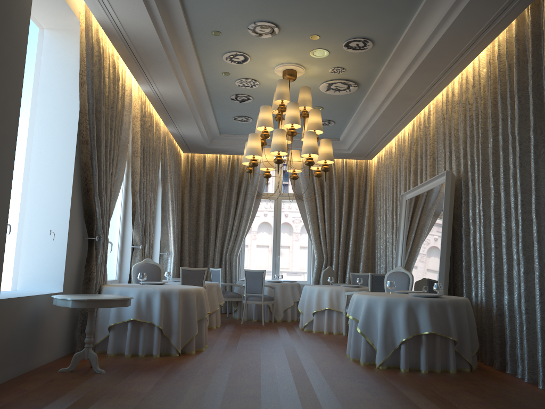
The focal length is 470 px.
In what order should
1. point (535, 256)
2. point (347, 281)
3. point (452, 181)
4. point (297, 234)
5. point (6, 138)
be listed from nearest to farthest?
point (6, 138) < point (535, 256) < point (452, 181) < point (347, 281) < point (297, 234)

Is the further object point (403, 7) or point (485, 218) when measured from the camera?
point (485, 218)

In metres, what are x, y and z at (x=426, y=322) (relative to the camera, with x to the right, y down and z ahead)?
(1.78, 1.36, 5.44)

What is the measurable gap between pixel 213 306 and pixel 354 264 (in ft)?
14.9

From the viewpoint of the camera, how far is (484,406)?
407cm

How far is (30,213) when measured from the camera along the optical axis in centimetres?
569

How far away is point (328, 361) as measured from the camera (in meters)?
5.85

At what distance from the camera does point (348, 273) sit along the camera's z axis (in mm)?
11933

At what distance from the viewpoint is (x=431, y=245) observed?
733 cm

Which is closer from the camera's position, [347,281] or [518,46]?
[518,46]

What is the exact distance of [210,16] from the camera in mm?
6100

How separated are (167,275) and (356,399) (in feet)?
19.5

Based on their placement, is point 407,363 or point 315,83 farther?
point 315,83

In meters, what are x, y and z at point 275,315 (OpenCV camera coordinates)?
(0.07, 2.40, 10.23)

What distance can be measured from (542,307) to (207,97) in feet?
21.1

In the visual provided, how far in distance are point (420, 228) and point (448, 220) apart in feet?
4.03

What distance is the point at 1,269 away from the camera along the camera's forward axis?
4243 mm

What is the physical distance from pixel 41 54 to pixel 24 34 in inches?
63.4

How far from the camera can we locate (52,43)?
236 inches

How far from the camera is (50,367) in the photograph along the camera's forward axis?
5.02 m

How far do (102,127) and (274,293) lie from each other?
17.4 ft

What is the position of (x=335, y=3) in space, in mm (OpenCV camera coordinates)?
(764, -2429, 5721)

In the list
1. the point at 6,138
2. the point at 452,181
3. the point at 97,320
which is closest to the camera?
the point at 6,138
